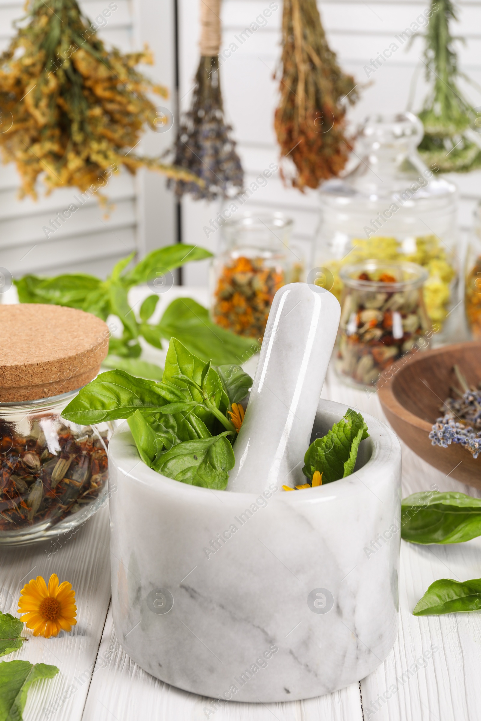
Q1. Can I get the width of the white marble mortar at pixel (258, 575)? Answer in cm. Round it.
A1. 13 cm

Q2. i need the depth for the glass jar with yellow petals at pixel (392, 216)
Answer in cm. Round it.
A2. 76 cm

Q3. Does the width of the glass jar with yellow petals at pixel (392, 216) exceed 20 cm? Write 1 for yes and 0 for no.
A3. 0

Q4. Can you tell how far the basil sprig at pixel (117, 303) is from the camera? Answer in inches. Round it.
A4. 28 in

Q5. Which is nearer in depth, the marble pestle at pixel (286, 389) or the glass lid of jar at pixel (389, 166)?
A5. the marble pestle

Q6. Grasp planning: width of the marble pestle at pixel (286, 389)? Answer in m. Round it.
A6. 0.03 m

